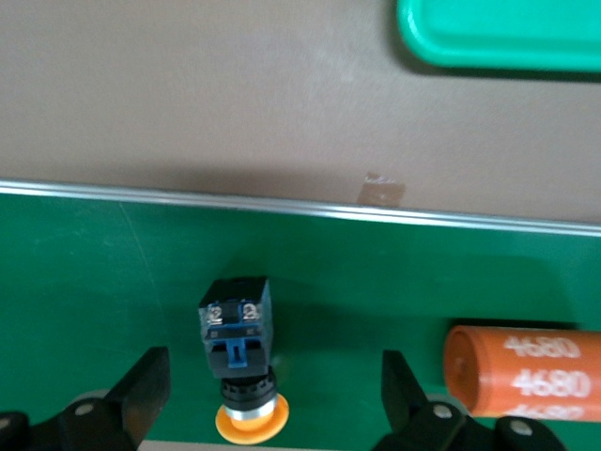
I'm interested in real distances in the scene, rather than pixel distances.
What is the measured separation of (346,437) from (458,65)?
9.14 inches

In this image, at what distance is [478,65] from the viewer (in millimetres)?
209

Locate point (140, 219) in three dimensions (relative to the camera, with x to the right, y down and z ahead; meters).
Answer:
(-0.084, -0.004, 0.187)

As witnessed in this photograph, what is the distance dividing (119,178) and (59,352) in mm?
114

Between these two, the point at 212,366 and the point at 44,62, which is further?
the point at 44,62

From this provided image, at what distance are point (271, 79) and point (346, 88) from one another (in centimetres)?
4.9

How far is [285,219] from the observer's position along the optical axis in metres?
0.19

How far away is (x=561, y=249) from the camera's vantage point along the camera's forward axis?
19.3cm

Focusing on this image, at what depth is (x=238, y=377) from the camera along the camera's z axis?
17.2cm

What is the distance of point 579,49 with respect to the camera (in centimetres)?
21.6

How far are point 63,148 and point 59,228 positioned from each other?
0.08 m

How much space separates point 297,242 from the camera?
19.1 centimetres

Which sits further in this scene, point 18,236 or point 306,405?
point 306,405

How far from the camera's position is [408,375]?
125mm

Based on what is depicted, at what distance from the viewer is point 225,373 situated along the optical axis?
167 millimetres

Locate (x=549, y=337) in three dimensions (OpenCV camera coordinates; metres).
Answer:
(0.132, 0.059, 0.193)

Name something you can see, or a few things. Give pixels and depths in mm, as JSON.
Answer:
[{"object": "yellow-orange button", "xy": [240, 353], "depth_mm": 164}]

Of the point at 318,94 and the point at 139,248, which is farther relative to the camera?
the point at 318,94
